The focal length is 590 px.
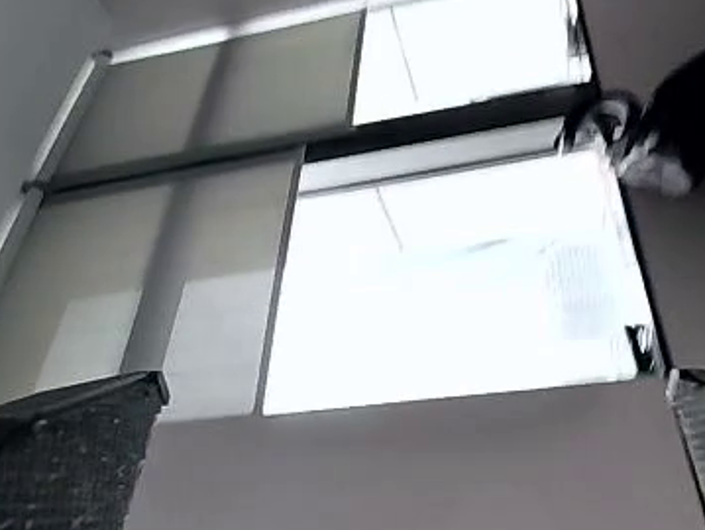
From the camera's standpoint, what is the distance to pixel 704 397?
8.4cm

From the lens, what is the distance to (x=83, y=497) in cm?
7.6

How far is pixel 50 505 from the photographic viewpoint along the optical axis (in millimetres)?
69

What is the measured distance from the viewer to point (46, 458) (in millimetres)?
69

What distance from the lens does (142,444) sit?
3.67 inches

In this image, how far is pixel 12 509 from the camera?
0.209 feet

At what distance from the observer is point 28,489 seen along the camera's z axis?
0.066 metres
